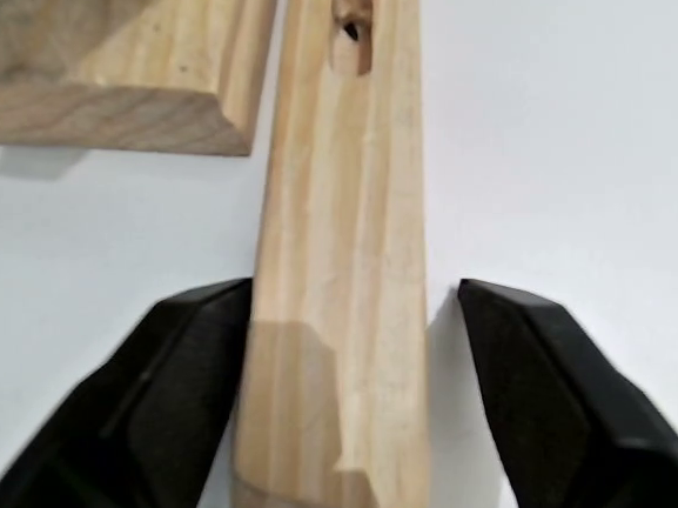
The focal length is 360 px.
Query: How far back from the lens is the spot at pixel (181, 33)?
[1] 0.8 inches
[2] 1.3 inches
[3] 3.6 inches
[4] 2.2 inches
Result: [3]
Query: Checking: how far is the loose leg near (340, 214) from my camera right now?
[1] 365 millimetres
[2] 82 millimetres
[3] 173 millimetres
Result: [2]
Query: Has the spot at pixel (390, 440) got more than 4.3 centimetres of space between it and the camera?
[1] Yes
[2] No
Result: [1]
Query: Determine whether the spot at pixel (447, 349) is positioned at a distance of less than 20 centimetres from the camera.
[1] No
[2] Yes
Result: [2]
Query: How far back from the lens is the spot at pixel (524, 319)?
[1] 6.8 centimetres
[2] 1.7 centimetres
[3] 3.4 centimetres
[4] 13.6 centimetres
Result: [1]
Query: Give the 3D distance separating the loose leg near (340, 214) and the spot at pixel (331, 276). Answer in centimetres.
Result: 1.5 centimetres
